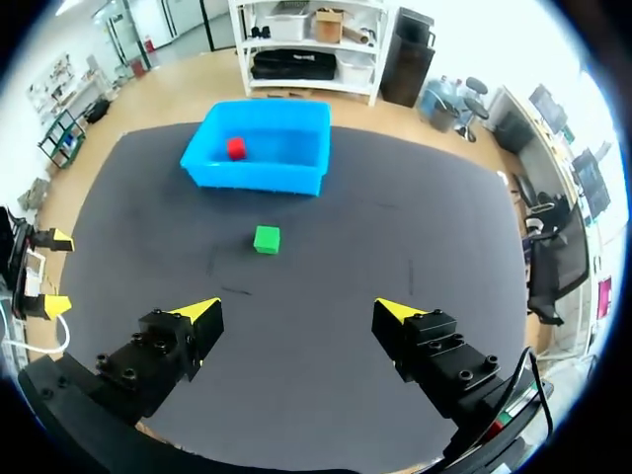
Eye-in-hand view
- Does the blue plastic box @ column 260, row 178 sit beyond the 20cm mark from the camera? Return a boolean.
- true
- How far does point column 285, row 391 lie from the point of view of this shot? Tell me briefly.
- Looks like 22.2cm.
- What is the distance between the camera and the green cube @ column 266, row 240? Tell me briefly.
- Close to 27.6cm.
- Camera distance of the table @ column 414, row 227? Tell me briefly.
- I'd say 31.7cm.
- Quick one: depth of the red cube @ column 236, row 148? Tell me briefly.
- Roughly 33.4cm from the viewpoint.
